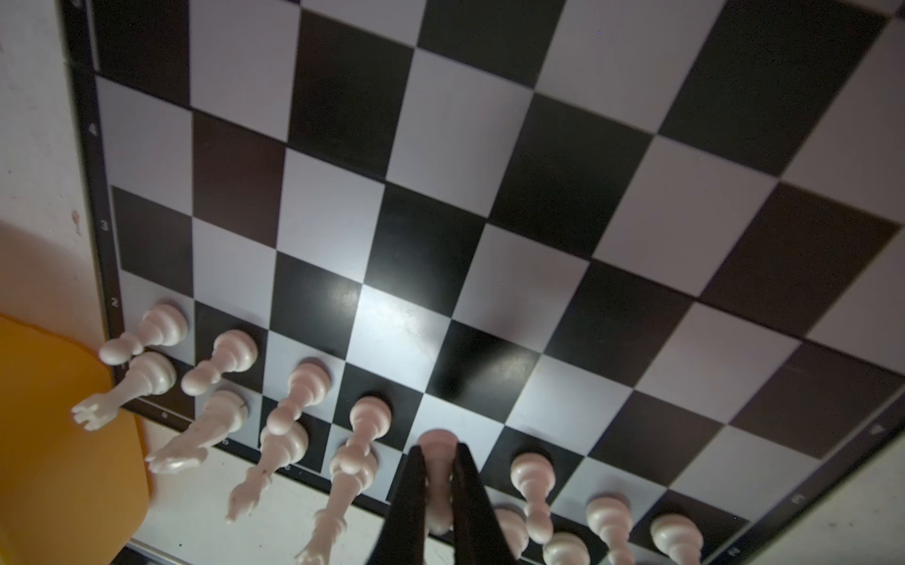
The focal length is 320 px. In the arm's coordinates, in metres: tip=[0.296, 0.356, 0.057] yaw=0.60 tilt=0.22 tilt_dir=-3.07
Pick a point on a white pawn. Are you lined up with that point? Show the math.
White pawn: pixel (437, 443)
Where the gripper would land: (444, 401)
Gap right in the picture: about 0.002 m
Gap up in the picture: about 0.006 m, after correcting for the viewing angle (in raw pixels, the point is below the landing spot)
Picture right, in the arm's axes = (cos(yaw), sin(yaw)) = (cos(0.60), sin(0.60)) = (0.825, 0.565)
Picture up, in the arm's axes = (-sin(yaw), cos(yaw)) = (-0.565, 0.825)
Move = gap right * picture right + gap up * picture up = 0.002 * (0.825, 0.565) + 0.006 * (-0.565, 0.825) = (-0.002, 0.006) m
Goal = tip + move = (0.296, 0.356) + (-0.002, 0.006) = (0.294, 0.362) m
Length of the move = sqrt((-0.002)^2 + 0.006^2) = 0.006 m
Lined up (within 0.02 m)? 0.006 < 0.02, so yes
